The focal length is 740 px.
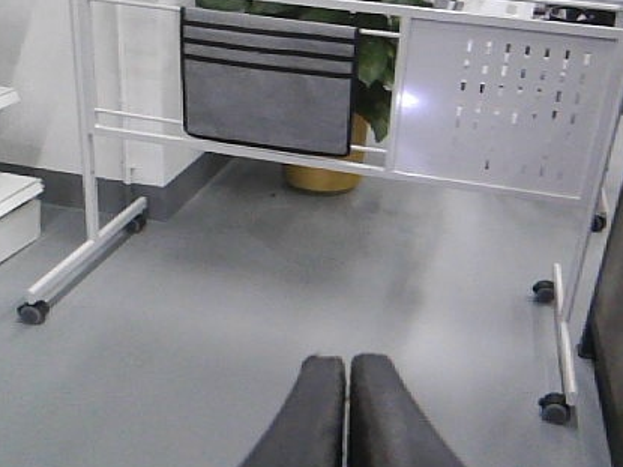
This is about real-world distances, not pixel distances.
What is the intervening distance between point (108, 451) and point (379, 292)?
83.6 centimetres

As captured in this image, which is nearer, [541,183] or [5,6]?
[541,183]

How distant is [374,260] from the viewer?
7.075ft

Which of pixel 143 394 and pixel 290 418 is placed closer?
pixel 290 418

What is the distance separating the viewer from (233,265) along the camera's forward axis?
6.807ft

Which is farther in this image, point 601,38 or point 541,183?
point 541,183

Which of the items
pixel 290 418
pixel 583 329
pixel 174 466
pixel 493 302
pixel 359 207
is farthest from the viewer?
pixel 359 207

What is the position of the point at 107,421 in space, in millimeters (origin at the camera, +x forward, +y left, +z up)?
(1524, 410, -378)

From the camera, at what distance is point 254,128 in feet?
5.781

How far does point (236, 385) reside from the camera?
5.275ft

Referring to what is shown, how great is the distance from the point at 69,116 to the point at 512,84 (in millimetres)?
1286

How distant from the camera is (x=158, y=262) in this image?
204.7 centimetres

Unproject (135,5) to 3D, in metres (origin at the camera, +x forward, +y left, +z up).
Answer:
(1.877, 0.438, 0.571)

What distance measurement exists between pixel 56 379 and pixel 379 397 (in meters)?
1.665

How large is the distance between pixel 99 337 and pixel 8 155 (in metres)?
0.804

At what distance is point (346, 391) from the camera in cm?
9.4

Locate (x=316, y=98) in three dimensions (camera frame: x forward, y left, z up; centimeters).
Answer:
(166.1, -0.9, 30.3)

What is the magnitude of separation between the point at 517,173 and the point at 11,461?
3.859 ft

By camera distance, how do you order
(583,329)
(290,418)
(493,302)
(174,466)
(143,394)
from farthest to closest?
(493,302)
(583,329)
(143,394)
(174,466)
(290,418)

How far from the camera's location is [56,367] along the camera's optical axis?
1673 millimetres

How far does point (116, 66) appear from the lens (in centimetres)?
213.0

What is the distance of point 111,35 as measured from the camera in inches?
82.34

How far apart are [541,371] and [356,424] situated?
1.764m
